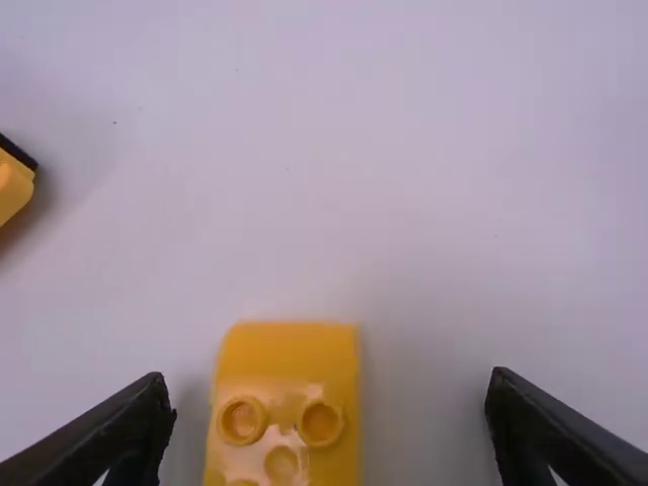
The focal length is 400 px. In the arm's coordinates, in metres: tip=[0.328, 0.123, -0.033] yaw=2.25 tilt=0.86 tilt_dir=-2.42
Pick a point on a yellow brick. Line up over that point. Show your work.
Yellow brick: at (291, 354)
Where the gripper would land: (328, 393)
Error right in the image ≈ -0.007 m
Error up in the image ≈ 0.008 m
Image right, in the arm's axes = (cos(yaw), sin(yaw)) = (cos(2.25), sin(2.25)) = (-0.628, 0.778)
Image up, in the arm's axes = (-sin(yaw), cos(yaw)) = (-0.778, -0.628)
Move = error right × image right + error up × image up = -0.007 × (-0.628, 0.778) + 0.008 × (-0.778, -0.628) = (-0.002, -0.010) m
Goal = tip + move = (0.328, 0.123) + (-0.002, -0.010) = (0.326, 0.113) m
Length of the move = √((-0.002)² + (-0.010)²) = 0.010 m
Already lined up (within 0.02 m)? 0.010 < 0.02, so yes
